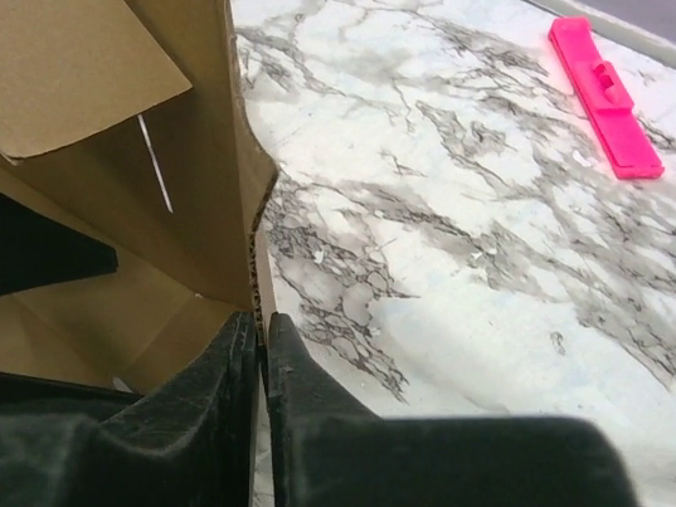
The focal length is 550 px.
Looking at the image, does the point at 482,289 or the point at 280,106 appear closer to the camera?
the point at 482,289

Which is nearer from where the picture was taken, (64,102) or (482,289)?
(64,102)

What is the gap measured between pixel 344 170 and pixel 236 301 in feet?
0.401

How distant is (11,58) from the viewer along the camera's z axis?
0.395 ft

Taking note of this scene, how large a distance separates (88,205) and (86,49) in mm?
181

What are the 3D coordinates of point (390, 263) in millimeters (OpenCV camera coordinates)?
(28, 6, 303)

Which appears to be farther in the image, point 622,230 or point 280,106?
point 280,106

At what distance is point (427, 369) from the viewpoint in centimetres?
26.5

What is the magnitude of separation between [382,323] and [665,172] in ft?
0.675

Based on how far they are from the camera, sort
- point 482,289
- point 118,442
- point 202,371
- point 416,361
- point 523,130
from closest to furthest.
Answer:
point 118,442 → point 202,371 → point 416,361 → point 482,289 → point 523,130

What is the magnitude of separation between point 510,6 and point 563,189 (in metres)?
0.212

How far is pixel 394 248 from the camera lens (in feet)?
1.017

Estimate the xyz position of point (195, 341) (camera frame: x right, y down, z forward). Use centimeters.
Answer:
(-7.2, 4.4, 26.9)

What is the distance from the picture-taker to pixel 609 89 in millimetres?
371

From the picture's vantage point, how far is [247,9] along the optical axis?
470 mm

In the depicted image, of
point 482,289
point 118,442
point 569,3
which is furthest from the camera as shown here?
point 569,3

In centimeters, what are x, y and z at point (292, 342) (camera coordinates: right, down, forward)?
(-1.0, 1.9, 11.5)

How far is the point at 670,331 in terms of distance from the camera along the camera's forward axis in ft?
0.923

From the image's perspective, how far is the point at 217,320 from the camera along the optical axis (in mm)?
277

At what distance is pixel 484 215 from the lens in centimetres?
32.6

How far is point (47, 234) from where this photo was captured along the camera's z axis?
0.735 ft

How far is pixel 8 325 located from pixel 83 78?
0.202 meters

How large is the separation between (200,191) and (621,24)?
16.13 inches
